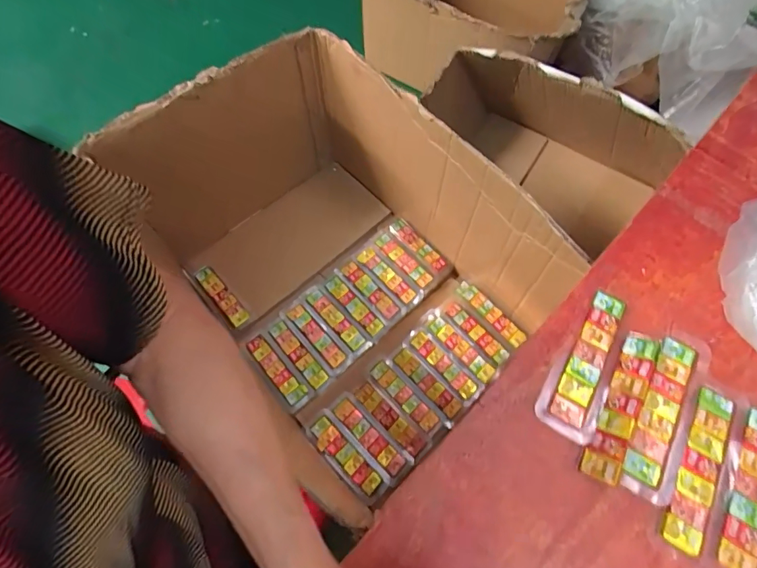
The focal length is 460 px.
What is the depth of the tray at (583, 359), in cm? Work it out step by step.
Edge pixels: (618, 298), (559, 433)
True size ≈ 12.2 cm
Size in the image = √((618 - 559)² + (433 - 298)²) = 147 px
Depth = focal length · true size / size in the image = 460 · 12.2 / 147 = 38.2 cm
